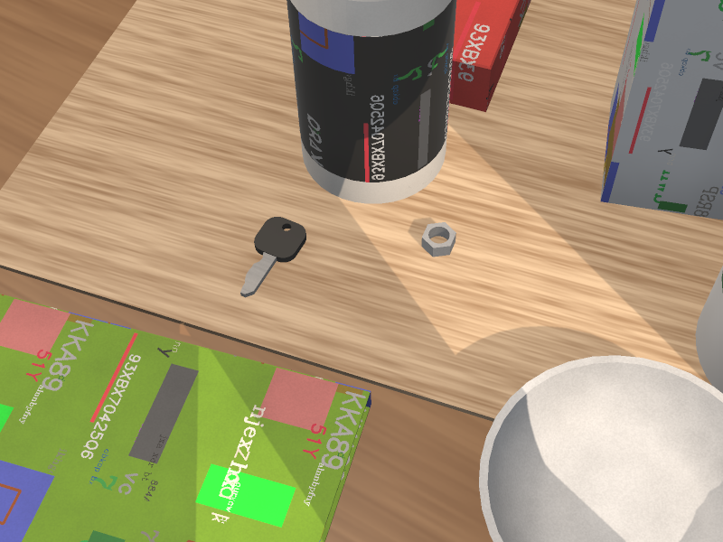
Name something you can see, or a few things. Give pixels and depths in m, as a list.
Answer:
- nut (442, 232): 0.446 m

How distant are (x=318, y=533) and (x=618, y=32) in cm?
29.8

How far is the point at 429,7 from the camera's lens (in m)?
0.378

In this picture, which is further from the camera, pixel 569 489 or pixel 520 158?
pixel 520 158

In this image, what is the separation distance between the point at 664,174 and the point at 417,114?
0.107 m

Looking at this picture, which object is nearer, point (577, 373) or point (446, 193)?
point (577, 373)

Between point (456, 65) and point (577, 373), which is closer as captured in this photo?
point (577, 373)

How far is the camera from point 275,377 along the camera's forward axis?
0.400 meters

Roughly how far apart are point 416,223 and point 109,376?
0.145m

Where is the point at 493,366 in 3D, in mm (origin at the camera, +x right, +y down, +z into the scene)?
(52, 38, 411)

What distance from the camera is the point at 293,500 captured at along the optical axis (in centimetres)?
37.1

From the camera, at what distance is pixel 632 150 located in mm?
426

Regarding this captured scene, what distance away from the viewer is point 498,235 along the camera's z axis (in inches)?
17.64

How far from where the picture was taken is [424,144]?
439 millimetres

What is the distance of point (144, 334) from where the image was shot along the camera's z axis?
0.412m

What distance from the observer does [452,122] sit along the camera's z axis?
0.486m

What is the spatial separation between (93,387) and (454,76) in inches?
8.38

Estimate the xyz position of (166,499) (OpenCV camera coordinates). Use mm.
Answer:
(-70, 82, 372)
